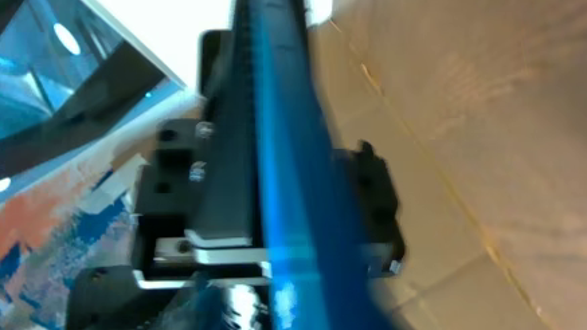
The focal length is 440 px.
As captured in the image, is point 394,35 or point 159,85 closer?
point 394,35

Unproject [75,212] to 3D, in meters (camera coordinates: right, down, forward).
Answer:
(-0.474, 0.104, 0.919)

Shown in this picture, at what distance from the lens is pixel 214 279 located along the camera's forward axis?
0.514 feet

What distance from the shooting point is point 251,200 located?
0.444 ft

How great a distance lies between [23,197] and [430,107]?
87.4 cm

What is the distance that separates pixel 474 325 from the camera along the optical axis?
928 mm

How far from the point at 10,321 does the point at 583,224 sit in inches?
41.54

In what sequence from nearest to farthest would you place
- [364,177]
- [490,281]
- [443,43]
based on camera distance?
[364,177]
[443,43]
[490,281]

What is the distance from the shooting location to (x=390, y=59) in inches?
31.63

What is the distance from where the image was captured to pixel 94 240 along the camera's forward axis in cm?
90.9

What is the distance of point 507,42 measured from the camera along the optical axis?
1.507ft

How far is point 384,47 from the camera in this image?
787 mm

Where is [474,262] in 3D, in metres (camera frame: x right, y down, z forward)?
(0.371, 0.199, 0.937)

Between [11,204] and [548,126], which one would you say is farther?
[11,204]

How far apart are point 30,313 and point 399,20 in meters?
0.935

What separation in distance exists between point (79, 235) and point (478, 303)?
84.7 centimetres

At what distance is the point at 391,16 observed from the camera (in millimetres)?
682

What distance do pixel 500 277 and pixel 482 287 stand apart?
0.042 m

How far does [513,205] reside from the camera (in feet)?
2.266

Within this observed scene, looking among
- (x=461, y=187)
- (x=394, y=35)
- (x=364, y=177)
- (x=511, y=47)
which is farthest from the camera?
(x=461, y=187)

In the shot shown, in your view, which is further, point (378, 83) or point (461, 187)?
point (378, 83)

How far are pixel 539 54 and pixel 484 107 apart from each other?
0.556 ft

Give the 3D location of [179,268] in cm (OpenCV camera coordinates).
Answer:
(-4.2, 3.8, 15.9)
